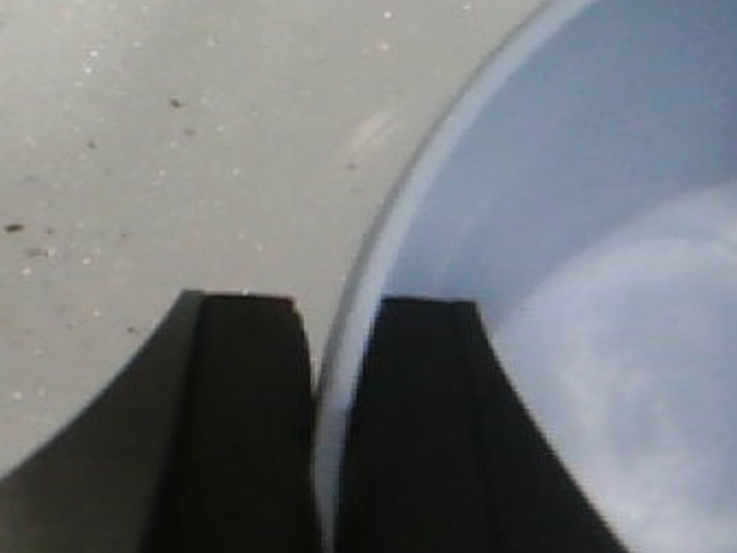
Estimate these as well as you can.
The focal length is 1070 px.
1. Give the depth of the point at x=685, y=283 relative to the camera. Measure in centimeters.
17 centimeters.
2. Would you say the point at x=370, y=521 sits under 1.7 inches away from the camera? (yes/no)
No.
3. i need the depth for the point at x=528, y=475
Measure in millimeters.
89 millimeters.
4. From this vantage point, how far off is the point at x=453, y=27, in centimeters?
17 centimeters.
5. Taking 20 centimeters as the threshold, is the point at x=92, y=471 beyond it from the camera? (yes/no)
No.
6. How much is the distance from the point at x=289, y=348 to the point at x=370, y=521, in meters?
0.03 meters.
